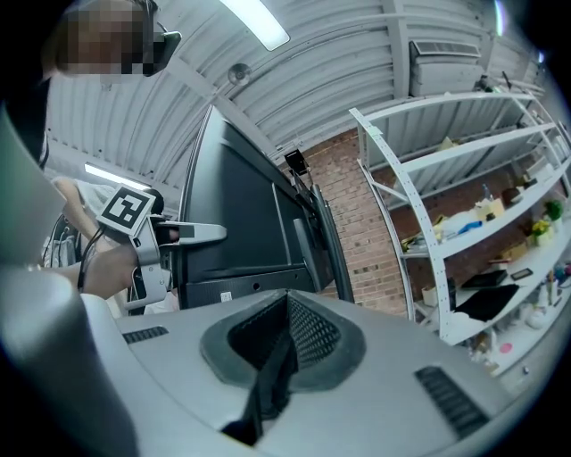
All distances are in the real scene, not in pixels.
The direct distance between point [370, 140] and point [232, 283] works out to 1.18 metres.
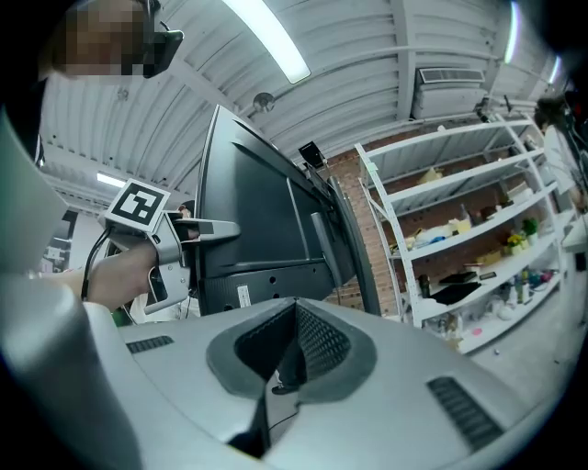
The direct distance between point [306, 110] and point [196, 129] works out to 1.41 metres.
